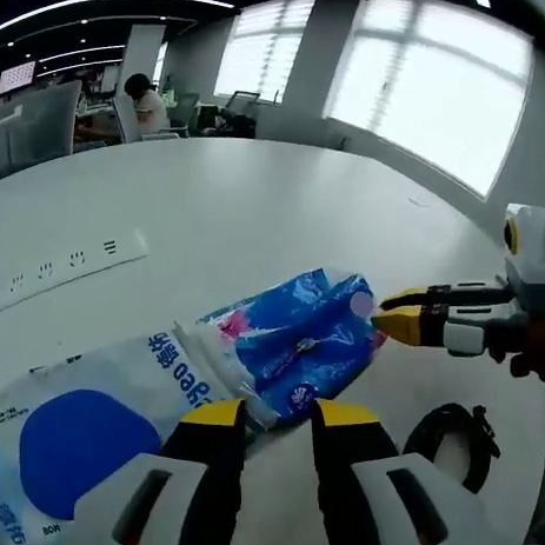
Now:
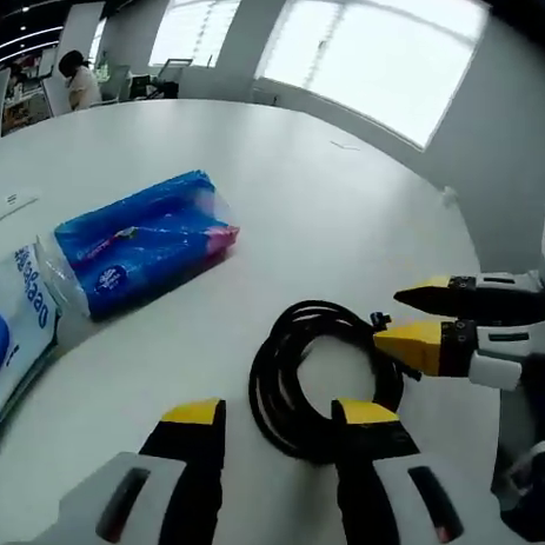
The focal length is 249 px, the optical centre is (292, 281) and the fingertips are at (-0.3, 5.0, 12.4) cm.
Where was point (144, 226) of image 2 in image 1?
[320, 337]
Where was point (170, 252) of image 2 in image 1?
[345, 364]
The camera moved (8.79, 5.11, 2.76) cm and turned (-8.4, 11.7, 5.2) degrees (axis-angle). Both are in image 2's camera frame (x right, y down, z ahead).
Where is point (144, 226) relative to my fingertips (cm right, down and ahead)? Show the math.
Same point in image 1: (320, 337)
Lens distortion: too large to triangulate
Depth by eye ≈ 14.7 cm
Right of the camera ≈ -10.2 cm
Down from the camera ≈ -3.8 cm
Offset = (right, down, depth) − fingertips = (-10.2, -3.8, 14.7) − (-0.3, 5.0, 12.4) = (-9.9, -8.8, 2.3) cm
Between the fingers? no
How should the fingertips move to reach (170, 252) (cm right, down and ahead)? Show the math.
Same point in image 1: (345, 364)
Lens distortion: too large to triangulate
Depth by eye ≈ 15.2 cm
Right of the camera ≈ -8.2 cm
Down from the camera ≈ -1.9 cm
Offset = (right, down, depth) − fingertips = (-8.2, -1.9, 15.2) − (-0.3, 5.0, 12.4) = (-7.9, -6.9, 2.8) cm
Between the fingers? no
